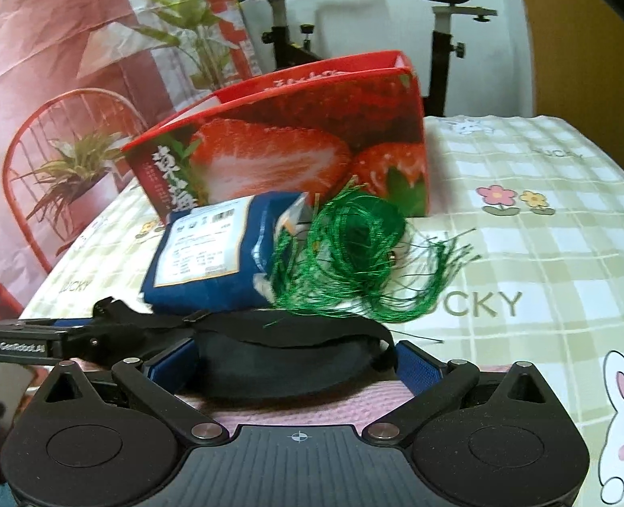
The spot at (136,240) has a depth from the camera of 37.7 centimeters.
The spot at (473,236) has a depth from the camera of 21.9 centimeters.
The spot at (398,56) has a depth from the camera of 32.2 centimeters.
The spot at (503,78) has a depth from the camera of 84.6 centimeters.
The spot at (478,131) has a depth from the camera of 37.3 centimeters.
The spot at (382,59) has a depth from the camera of 34.4 centimeters.
